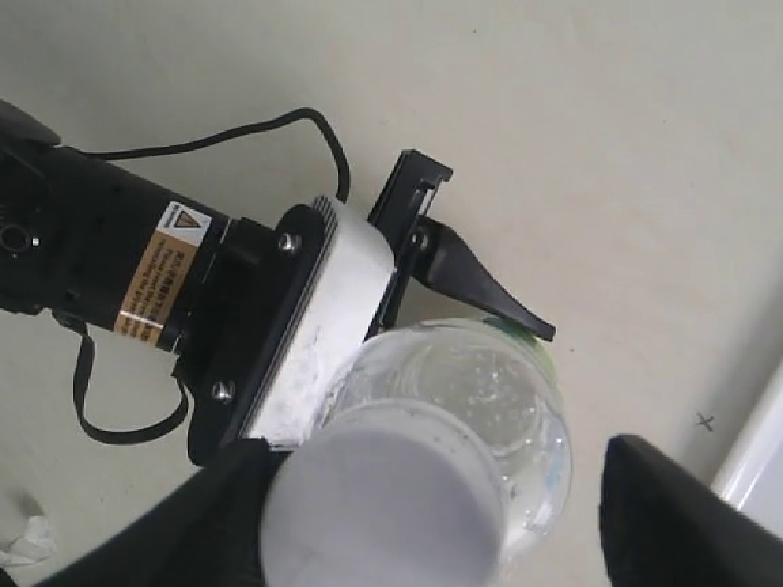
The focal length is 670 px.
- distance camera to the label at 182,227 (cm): 24.1
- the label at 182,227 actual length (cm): 5.1
